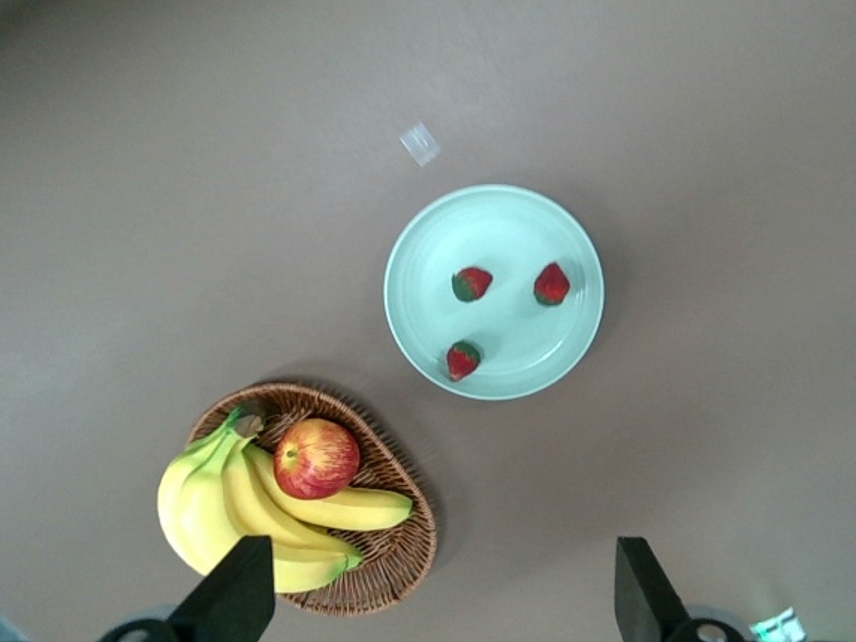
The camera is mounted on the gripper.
If the photo were cut vertically halfway between the red-yellow apple at [316, 460] and the berries at [466, 359], would the berries at [466, 359] be on the right or left piece? -> Right
To list the red-yellow apple at [316, 460] ahead of the berries at [466, 359] when naming things across the image from one edge to the other, which edge, left or right, do you begin at? -> Left
